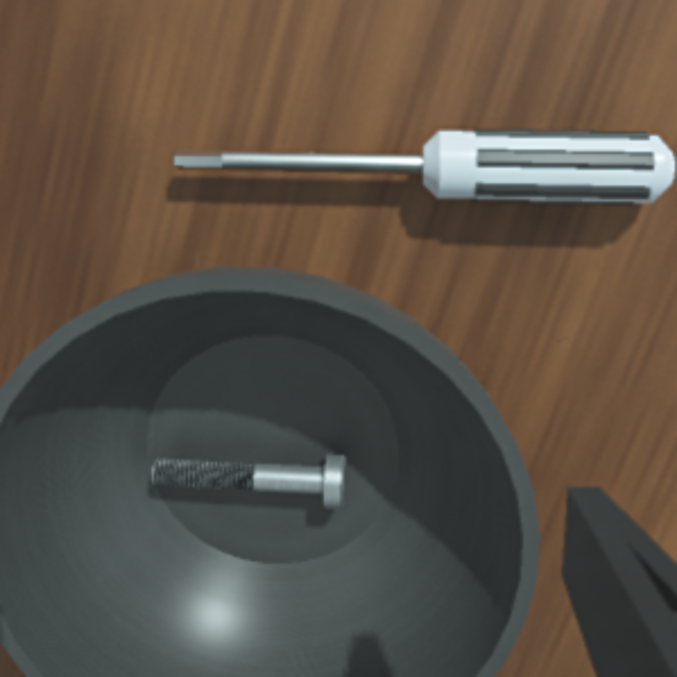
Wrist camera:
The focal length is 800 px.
Suppose you drive the end effector forward by 5 inches. Would you still come up short of the screwdriver? -> no
What is the full left/right, up/down, forward/back move of the jaws toward the bowl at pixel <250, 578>? -> left 0.6 inches, down 2.5 inches, forward 3.0 inches
What's the camera depth reading for the bolt? -> approximately 6.9 inches
What's the approach distance from the fingertips to the spot at pixel <367, 435>? -> approximately 3.0 inches
The gripper needs to line up with the screwdriver; what side-to-side move does that take? -> right 1.5 inches
